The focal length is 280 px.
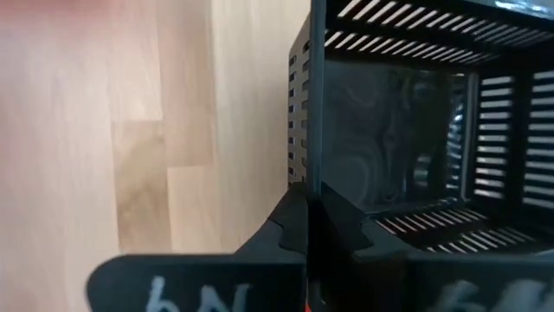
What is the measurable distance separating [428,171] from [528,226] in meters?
0.091

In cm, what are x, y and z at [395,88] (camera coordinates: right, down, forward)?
(11.3, -6.5, 26.6)

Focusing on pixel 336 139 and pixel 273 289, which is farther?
pixel 336 139

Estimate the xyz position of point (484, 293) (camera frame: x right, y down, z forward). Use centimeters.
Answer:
(2.6, 1.7, 3.5)

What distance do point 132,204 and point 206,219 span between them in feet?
0.237

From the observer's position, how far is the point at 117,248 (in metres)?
0.265

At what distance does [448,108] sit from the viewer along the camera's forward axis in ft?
0.948

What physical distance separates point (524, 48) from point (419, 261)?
0.984ft

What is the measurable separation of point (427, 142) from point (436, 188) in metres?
0.050

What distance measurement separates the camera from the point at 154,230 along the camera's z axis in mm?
276

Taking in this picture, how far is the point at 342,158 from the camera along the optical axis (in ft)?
0.823

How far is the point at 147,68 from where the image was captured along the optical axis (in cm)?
28.4

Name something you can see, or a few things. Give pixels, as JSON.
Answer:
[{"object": "black basket", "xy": [305, 130]}]

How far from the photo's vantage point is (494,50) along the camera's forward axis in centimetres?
24.3

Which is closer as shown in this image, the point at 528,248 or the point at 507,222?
the point at 528,248

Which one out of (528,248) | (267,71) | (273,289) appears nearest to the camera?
(273,289)

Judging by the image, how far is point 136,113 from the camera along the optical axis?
0.278m

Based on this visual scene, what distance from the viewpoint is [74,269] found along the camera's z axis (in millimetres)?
254
